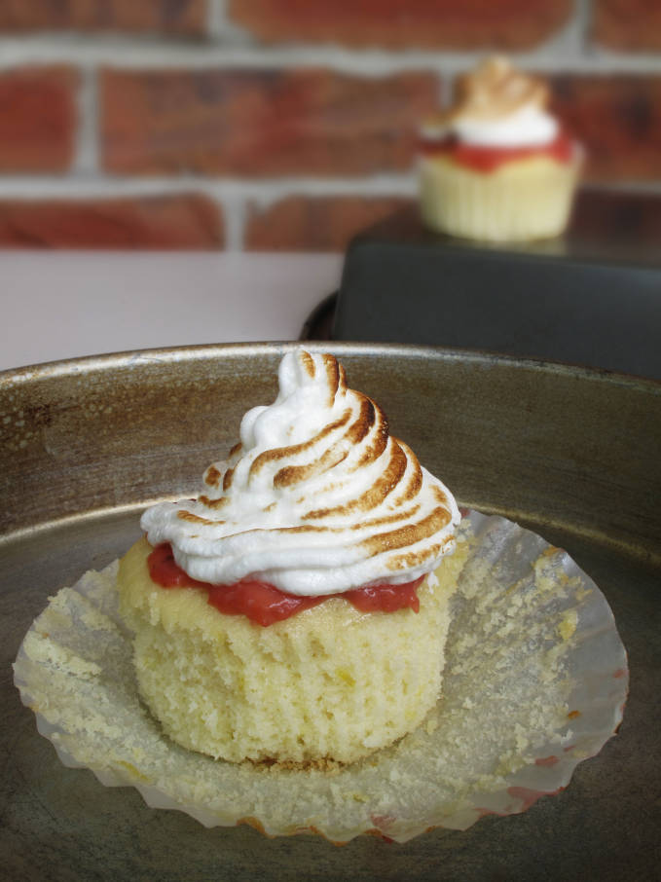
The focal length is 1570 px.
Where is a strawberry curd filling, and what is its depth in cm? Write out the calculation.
Position in the image: (272, 597)
Opposite edges: (153, 581), (418, 606)
Size in the image = √((418 - 153)² + (606 - 581)²) = 266 px
Physical size ≈ 5.9 cm
Distance = focal length · physical size / size in the image = 1570 · 5.9 / 266 = 34.8 cm
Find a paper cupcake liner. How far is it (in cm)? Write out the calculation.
Position in the image: (409, 785)
Opposite edges: (44, 731), (623, 682)
Size in the image = √((623 - 44)² + (731 - 682)²) = 581 px
Physical size ≈ 13.2 cm
Distance = focal length · physical size / size in the image = 1570 · 13.2 / 581 = 35.7 cm
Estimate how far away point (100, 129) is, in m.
0.75
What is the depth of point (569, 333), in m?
0.57
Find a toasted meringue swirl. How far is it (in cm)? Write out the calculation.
Position in the image: (311, 496)
Opposite edges: (144, 516), (439, 481)
Size in the image = √((439 - 144)² + (516 - 481)²) = 297 px
Physical size ≈ 6.7 cm
Distance = focal length · physical size / size in the image = 1570 · 6.7 / 297 = 35.4 cm
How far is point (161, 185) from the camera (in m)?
0.78
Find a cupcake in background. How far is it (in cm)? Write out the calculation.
Position in the image: (498, 161)
Opposite edges: (496, 57), (498, 240)
Size in the image = √((498 - 496)² + (240 - 57)²) = 183 px
Physical size ≈ 7.5 cm
Distance = focal length · physical size / size in the image = 1570 · 7.5 / 183 = 64.3 cm
